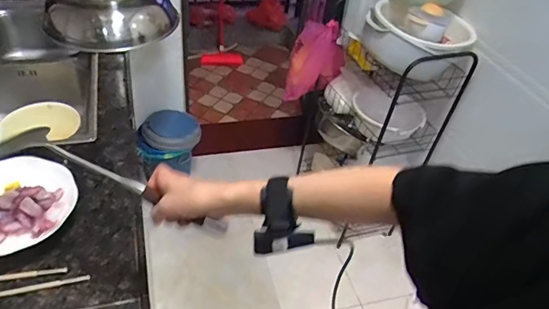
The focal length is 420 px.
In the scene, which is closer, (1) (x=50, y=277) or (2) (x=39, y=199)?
(1) (x=50, y=277)

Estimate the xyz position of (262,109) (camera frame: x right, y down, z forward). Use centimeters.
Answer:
(-7.4, -26.2, 249.1)

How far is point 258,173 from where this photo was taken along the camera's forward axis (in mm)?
2065

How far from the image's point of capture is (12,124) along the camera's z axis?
40.74 inches

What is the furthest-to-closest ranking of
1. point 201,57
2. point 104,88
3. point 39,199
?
1. point 201,57
2. point 104,88
3. point 39,199

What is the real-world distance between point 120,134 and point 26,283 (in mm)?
367

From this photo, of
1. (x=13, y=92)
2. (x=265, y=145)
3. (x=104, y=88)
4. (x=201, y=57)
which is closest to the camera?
(x=104, y=88)

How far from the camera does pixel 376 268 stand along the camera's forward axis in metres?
1.542

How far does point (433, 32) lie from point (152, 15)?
841 millimetres

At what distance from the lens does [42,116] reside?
1063mm

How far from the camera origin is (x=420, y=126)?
1487 mm

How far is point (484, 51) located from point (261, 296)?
3.529 ft

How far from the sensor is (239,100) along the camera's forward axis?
2.515 m

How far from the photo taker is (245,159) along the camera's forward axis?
2.046m

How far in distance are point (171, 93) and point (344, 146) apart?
0.731 metres

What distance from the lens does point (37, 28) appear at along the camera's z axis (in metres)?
1.277

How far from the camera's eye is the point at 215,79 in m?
2.636

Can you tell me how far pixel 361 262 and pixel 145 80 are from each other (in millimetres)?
1076

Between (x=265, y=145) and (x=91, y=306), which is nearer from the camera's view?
(x=91, y=306)

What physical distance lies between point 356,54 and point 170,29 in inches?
24.88

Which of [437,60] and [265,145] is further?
[265,145]

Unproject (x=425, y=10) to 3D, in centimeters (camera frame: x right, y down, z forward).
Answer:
(45.7, -43.6, 133.4)

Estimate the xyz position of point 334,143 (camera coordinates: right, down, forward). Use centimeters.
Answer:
(23.8, -4.2, 171.9)
